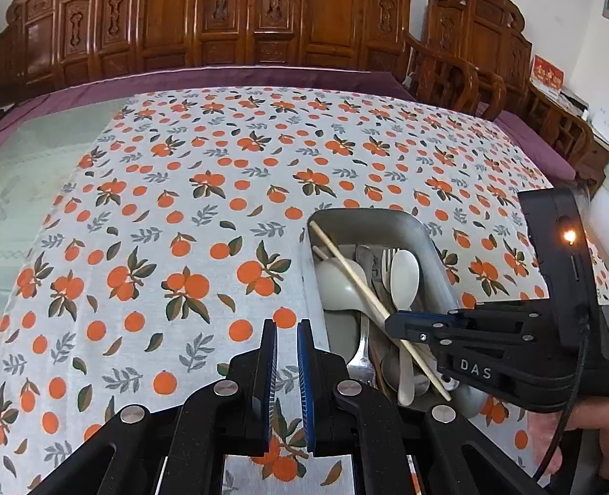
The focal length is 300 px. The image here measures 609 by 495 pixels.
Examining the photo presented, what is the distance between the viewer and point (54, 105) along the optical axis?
817 mm

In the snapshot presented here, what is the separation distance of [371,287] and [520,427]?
0.747 ft

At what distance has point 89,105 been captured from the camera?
1.793 ft

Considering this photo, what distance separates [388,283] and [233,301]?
0.15 metres

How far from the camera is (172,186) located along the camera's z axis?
1.209 feet

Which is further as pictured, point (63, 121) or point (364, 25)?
point (364, 25)

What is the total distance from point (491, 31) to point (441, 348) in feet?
5.62

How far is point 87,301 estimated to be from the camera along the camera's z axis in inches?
9.68

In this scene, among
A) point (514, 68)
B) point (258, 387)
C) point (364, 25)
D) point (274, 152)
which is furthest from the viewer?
point (514, 68)

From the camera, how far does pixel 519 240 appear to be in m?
0.39

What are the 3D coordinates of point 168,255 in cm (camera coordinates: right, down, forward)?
(-14.3, 0.8, 29.7)

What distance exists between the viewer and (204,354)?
0.24 meters

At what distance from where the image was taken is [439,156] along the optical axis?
51.3cm

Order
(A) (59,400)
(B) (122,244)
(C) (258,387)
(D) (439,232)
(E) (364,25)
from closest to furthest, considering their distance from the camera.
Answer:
(C) (258,387) → (A) (59,400) → (B) (122,244) → (D) (439,232) → (E) (364,25)

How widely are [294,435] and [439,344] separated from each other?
0.427 feet

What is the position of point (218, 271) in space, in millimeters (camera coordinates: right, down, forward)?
(-86, 24, 293)

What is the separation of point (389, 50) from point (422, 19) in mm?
284

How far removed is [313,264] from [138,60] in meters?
1.33

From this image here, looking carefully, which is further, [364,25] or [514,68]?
[514,68]

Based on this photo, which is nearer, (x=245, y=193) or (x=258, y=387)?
(x=258, y=387)

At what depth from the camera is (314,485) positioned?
0.18m

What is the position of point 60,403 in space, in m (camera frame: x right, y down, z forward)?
(-0.213, 0.138, 0.175)

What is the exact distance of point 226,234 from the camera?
12.79 inches
